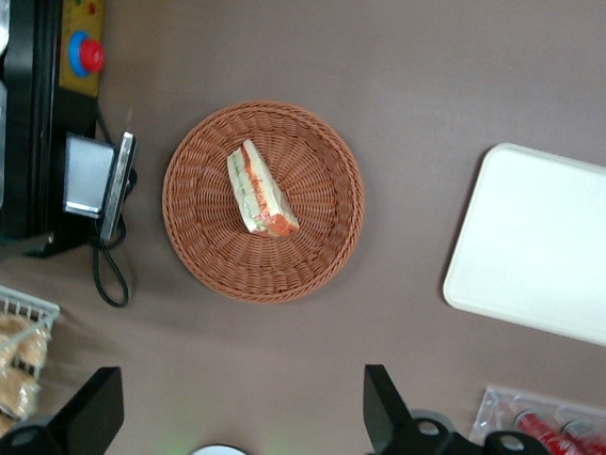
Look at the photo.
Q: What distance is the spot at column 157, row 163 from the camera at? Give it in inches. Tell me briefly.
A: I'd say 25.5 inches.
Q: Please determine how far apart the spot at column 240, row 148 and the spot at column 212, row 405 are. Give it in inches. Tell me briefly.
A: 17.4 inches
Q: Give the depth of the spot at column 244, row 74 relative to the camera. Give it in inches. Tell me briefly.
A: The camera is 24.6 inches from the spot at column 244, row 74.
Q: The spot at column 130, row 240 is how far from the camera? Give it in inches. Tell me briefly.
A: 26.3 inches from the camera.
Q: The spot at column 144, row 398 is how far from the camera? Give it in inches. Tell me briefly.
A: Roughly 28.0 inches from the viewpoint.
